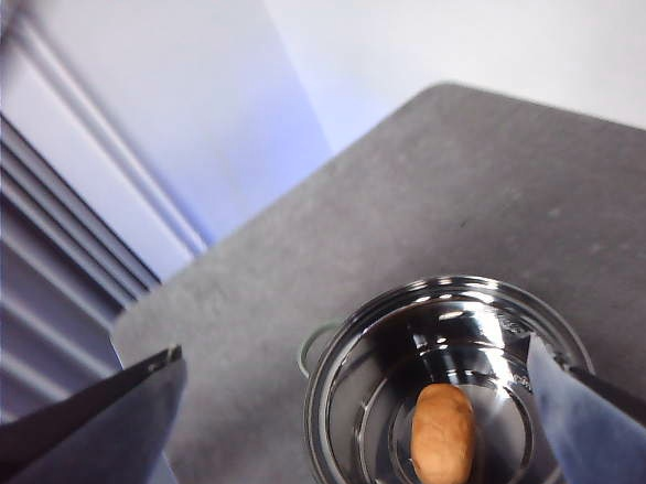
The distance separating the potato at x=442, y=438 from the fingertips is 31 centimetres.
